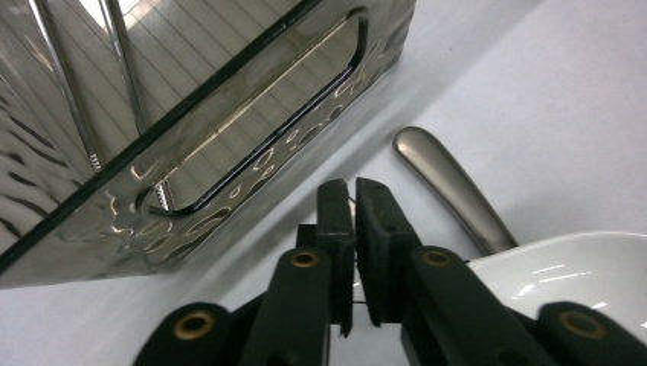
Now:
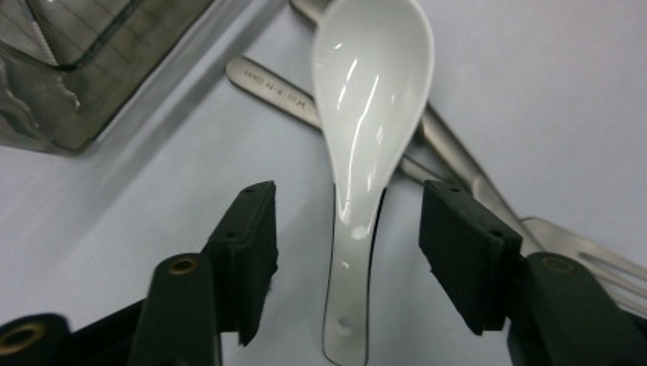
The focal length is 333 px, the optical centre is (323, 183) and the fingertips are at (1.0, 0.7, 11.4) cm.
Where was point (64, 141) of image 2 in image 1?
[150, 258]
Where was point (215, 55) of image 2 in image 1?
[313, 184]
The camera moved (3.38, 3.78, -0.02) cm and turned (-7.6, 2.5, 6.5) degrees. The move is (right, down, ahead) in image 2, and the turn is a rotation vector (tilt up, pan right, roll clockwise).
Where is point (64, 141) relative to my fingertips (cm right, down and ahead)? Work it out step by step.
Same point in image 1: (150, 258)
Lens distortion: small
With the camera's turn undone = (150, 258) rotated by (7.6, -2.5, -6.5) degrees = (143, 234)
Parallax in y = 234 - 141 = 93 px
Pixels from centre = 234 - 183 = 51 px
Depth = (focal length · move down - pixels from centre · move ahead) / parallax = (333 · 3.78 - 51 · (-0.02)) / 93 = (1258.74 - (-1.02)) / 93 = 1259.76 / 93 = 13.5 cm
Right of the camera = (x - centre x) · depth / focal length = (64 - 323) · 13.5 / 333 = -10.5 cm
Down from the camera = (y - centre y) · depth / focal length = (141 - 183) · 13.5 / 333 = -1.7 cm
From the fingertips = (right, down, depth) - fingertips = (-10.5, -1.7, 13.5) - (1.0, 0.7, 11.4) = (-11.5, -2.4, 2.1) cm
Would closing now pinch that exact spot? no
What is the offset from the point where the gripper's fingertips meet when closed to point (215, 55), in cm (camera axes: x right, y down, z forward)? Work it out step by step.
Same point in image 1: (313, 184)
Lens distortion: small
With the camera's turn undone = (313, 184) rotated by (7.6, -2.5, -6.5) degrees = (296, 142)
Parallax in y = 142 - 55 = 87 px
Pixels from centre = 142 - 183 = -41 px
Depth = (focal length · move down - pixels from centre · move ahead) / parallax = (333 · 3.78 - (-41) · (-0.02)) / 87 = (1258.74 - 0.82) / 87 = 1257.92 / 87 = 14.5 cm
Right of the camera = (x - centre x) · depth / focal length = (215 - 323) · 14.5 / 333 = -4.7 cm
Down from the camera = (y - centre y) · depth / focal length = (55 - 183) · 14.5 / 333 = -5.6 cm
From the fingertips = (right, down, depth) - fingertips = (-4.7, -5.6, 14.5) - (1.0, 0.7, 11.4) = (-5.7, -6.3, 3.1) cm
Would closing now pinch that exact spot? no
